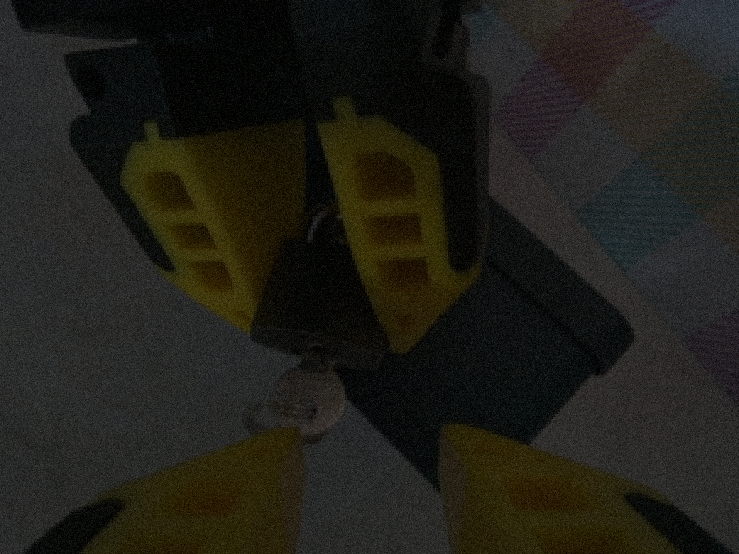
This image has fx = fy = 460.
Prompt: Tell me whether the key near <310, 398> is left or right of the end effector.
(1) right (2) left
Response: 2

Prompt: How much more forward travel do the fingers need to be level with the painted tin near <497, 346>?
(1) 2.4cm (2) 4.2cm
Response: 2

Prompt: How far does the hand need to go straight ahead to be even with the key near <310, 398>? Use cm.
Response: 1.1cm

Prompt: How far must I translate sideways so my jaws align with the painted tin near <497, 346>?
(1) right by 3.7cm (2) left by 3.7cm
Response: 1

